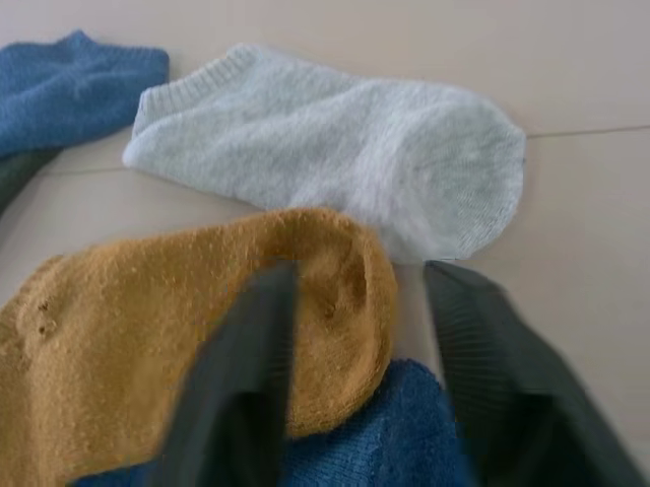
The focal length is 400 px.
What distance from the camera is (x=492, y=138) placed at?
143 mm

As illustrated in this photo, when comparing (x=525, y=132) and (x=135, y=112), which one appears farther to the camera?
(x=135, y=112)

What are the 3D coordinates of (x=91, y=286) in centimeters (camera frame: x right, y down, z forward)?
(-8.2, 1.4, 14.0)

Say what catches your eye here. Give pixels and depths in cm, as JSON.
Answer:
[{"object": "mustard sock", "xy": [152, 336], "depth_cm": 13.1}]

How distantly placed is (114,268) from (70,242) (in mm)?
56

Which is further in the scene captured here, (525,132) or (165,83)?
(165,83)

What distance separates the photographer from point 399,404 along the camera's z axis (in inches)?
4.13

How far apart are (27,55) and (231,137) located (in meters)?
0.16

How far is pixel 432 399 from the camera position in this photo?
11.0 cm

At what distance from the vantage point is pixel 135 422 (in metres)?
0.12

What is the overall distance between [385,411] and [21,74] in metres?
0.27

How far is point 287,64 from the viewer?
19.0 cm

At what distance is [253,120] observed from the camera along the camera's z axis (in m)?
0.18

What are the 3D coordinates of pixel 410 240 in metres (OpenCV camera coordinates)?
(0.029, -0.002, 0.133)

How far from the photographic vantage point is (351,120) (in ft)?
0.53

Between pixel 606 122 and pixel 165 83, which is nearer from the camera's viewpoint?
pixel 606 122

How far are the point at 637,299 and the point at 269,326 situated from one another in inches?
4.52

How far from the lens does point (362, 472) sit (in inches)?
3.80
